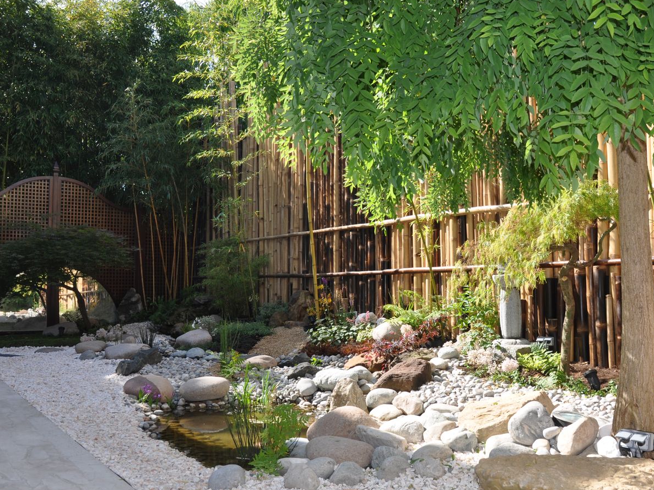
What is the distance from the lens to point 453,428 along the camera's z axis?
3899 mm

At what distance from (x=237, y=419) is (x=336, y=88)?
2.11 meters

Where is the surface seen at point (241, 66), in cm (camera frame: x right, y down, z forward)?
(-44, -92, 323)

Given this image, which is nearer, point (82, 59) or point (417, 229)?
point (417, 229)

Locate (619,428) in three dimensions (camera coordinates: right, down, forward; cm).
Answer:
(141, 88, 290)

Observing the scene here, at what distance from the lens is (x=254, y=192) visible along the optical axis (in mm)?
10777

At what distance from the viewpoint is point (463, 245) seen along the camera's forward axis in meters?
6.04

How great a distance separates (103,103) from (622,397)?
1151cm

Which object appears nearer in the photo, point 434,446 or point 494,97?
point 494,97

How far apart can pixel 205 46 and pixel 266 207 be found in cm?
291

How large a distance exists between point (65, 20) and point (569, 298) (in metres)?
11.1

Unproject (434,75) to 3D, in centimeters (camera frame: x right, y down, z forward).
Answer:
(40, -63, 229)

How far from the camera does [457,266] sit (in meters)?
6.16

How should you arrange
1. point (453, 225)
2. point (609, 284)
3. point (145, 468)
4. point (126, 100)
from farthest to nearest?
point (126, 100) → point (453, 225) → point (609, 284) → point (145, 468)

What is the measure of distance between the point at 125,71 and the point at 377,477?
10795 millimetres

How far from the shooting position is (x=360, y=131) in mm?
2460

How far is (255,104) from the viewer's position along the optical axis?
3.41 m

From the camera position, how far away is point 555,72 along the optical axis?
6.76ft

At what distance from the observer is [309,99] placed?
2527mm

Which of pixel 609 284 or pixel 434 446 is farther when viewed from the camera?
pixel 609 284

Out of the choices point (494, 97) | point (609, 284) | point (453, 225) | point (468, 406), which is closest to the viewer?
point (494, 97)

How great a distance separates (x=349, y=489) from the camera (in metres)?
2.87

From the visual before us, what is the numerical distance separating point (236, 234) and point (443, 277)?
494 cm
